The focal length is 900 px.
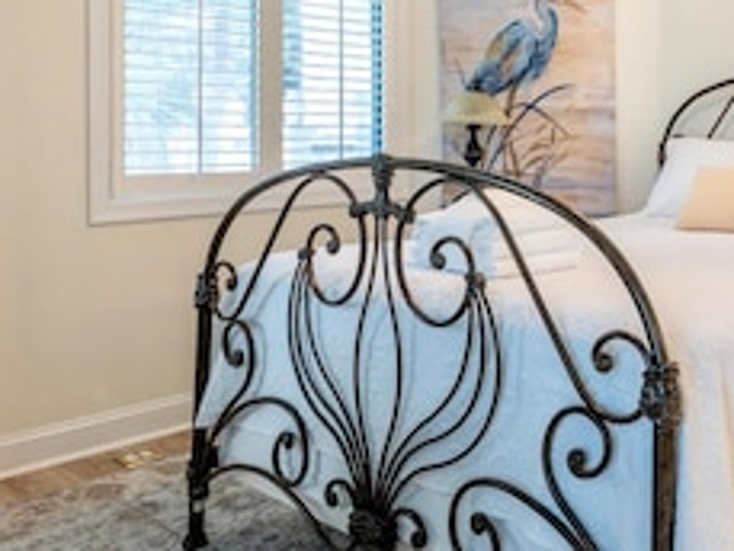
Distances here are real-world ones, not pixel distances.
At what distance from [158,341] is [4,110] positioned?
966 mm

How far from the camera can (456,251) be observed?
210cm

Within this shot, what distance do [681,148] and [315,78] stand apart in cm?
158

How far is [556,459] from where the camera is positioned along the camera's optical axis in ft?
5.41

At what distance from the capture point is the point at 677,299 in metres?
1.86

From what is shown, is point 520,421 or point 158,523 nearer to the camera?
point 520,421

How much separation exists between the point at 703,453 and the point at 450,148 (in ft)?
9.93

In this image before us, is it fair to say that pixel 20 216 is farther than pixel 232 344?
Yes

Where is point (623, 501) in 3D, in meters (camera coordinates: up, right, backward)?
(-0.38, 0.44, -1.51)

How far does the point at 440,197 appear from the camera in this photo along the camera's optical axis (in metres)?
4.20

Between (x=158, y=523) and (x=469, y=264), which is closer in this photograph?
(x=469, y=264)

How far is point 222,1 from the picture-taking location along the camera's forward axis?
370 centimetres

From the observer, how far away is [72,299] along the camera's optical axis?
3.55m

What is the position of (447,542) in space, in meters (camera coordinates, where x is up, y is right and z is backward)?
(-0.54, 0.18, -1.93)

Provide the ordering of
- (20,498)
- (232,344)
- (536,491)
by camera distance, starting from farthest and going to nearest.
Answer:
1. (20,498)
2. (232,344)
3. (536,491)

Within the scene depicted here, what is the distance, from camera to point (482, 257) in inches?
76.4

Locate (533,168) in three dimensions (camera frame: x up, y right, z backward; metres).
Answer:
(0.52, 0.80, -4.25)

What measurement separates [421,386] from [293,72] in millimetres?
2269

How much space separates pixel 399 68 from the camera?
422 cm

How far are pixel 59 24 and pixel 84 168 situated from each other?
0.50 m

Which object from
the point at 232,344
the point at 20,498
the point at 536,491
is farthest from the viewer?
the point at 20,498

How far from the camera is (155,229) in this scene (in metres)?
3.69

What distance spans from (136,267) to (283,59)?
99 centimetres
